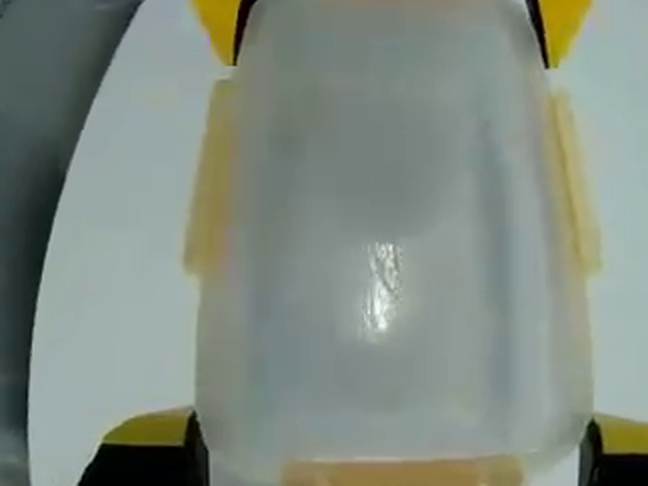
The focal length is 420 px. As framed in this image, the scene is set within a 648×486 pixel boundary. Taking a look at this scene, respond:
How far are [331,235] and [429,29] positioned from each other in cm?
10.8

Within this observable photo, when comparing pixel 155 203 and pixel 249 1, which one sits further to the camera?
pixel 155 203

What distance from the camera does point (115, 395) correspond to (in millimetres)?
174

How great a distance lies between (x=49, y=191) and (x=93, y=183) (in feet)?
0.151

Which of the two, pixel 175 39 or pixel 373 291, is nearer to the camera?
pixel 373 291

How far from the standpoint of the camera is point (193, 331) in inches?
7.07

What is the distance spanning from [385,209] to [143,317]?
0.395ft

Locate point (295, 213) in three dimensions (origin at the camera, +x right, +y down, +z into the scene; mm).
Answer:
(-12, -12, 172)

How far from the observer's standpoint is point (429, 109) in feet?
0.574

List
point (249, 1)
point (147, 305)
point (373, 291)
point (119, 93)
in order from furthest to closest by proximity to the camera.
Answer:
point (119, 93), point (147, 305), point (373, 291), point (249, 1)

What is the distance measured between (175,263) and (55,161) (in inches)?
4.83

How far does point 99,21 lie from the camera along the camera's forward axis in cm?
24.1

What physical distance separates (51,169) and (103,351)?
123 mm

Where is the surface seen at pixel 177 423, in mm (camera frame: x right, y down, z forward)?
(-38, 45, 95)

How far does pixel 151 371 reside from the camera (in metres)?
0.176

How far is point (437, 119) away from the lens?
174 mm

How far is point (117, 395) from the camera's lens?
0.173 meters

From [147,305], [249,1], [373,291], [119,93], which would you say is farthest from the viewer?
[119,93]

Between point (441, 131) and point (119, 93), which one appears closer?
point (441, 131)

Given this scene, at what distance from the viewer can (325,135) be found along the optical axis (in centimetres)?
17.7

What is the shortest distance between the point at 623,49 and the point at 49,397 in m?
0.402

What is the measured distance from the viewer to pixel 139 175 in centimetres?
20.4

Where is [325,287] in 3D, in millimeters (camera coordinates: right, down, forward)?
(0, 17, 165)
